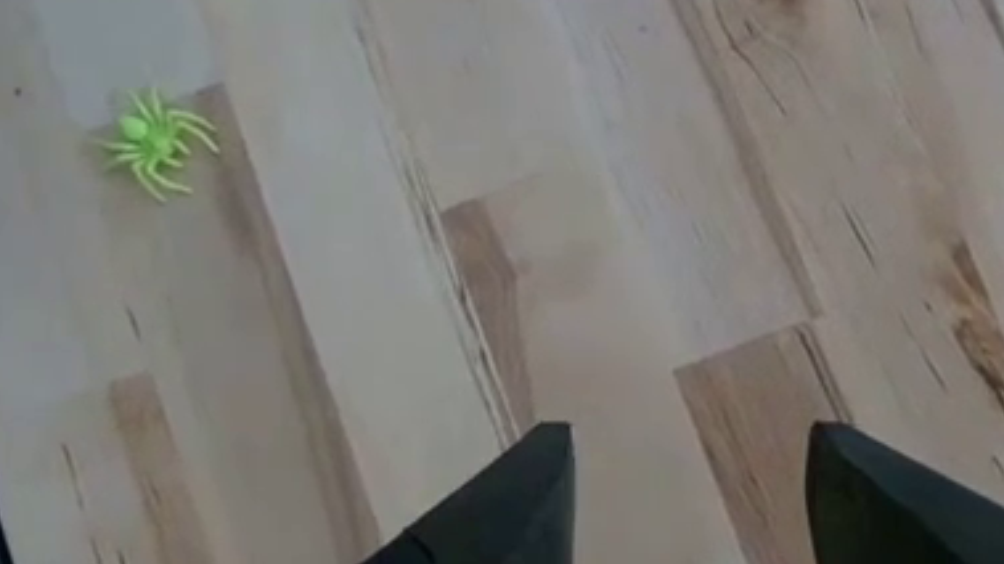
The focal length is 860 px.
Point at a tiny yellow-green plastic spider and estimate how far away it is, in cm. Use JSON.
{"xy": [149, 149], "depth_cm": 23.7}
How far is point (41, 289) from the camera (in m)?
0.23
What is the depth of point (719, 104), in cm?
24.0
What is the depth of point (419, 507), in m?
0.23
